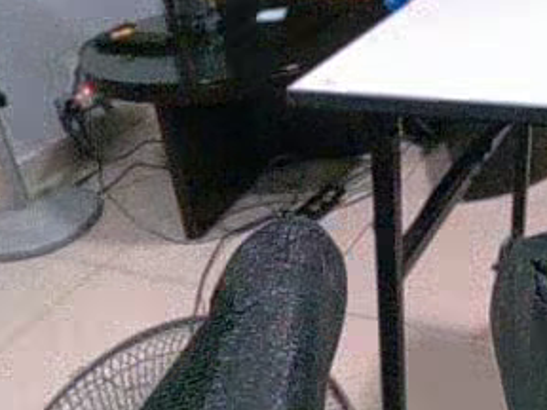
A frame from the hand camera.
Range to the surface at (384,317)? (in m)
The surface at (384,317) sits about 0.818 m away.

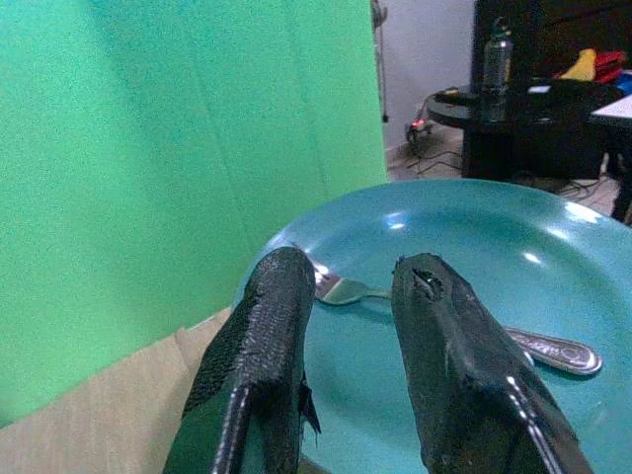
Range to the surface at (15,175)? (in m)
The surface at (15,175) sits about 0.256 m away.

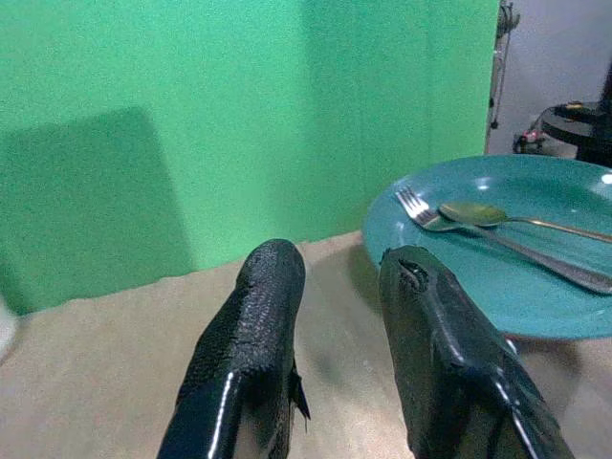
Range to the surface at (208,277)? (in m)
The surface at (208,277) sits about 0.435 m away.

